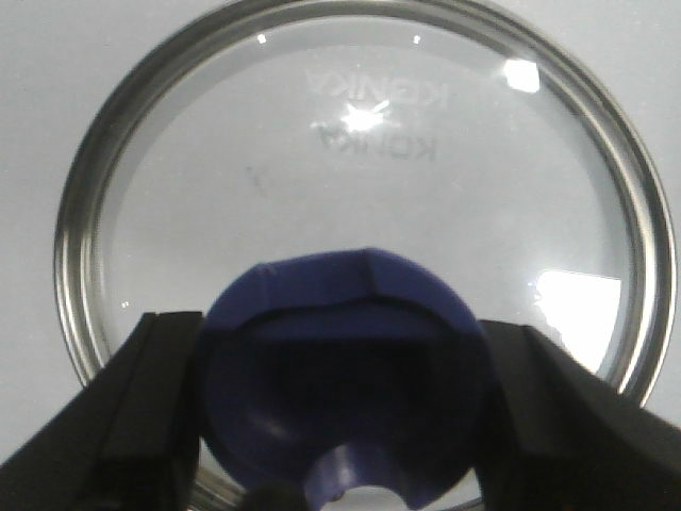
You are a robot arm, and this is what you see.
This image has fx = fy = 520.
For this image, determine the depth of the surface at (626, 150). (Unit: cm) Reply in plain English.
The scene depth at the surface at (626, 150) is 14.5 cm.
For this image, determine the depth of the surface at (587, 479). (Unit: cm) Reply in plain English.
The scene depth at the surface at (587, 479) is 7.5 cm.
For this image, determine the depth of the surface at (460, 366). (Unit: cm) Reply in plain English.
The scene depth at the surface at (460, 366) is 8.9 cm.
